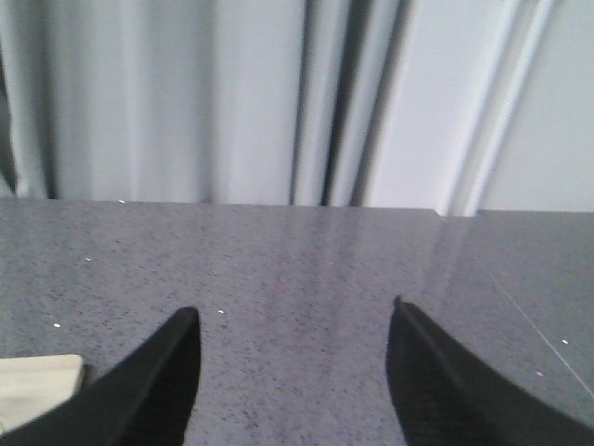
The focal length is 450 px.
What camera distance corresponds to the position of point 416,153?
693 millimetres

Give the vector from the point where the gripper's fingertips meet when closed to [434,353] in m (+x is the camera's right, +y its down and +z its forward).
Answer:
(0.025, -0.005, -0.029)

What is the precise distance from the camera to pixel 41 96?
597mm

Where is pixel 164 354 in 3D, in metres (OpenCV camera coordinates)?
(-0.026, 0.027, 0.088)

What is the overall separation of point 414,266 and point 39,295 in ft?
1.425

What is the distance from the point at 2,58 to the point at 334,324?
50.1 cm

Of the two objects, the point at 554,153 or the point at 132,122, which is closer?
the point at 132,122

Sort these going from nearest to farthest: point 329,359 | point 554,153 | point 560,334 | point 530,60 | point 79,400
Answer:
point 79,400, point 329,359, point 560,334, point 530,60, point 554,153

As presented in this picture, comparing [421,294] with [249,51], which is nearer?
[421,294]

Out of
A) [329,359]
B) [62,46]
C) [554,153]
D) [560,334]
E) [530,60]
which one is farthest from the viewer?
[554,153]

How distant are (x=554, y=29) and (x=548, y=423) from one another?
0.714 metres

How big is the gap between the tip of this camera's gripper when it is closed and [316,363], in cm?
32.8

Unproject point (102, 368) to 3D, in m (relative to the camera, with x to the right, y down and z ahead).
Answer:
(-0.171, 0.134, 0.397)

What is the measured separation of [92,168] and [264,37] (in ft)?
1.020

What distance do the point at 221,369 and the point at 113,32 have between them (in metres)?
0.432

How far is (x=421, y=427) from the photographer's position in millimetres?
95

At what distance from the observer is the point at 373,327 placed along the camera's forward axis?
48.0cm

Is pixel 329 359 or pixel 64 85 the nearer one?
pixel 329 359

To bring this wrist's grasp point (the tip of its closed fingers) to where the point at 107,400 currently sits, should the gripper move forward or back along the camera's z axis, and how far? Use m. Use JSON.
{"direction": "back", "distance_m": 0.044}

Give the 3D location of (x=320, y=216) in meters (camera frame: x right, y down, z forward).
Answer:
(0.031, 0.006, 0.685)

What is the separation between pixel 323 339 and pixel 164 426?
382 millimetres

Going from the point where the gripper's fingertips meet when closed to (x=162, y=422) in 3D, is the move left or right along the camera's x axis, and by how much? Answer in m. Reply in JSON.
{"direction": "left", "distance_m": 0.026}

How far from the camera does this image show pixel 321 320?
1.579 ft

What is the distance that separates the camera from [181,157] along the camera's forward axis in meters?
0.649

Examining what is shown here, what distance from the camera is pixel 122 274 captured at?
0.514 m

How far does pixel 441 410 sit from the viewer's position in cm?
8.4

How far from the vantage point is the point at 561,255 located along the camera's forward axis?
66.1 cm
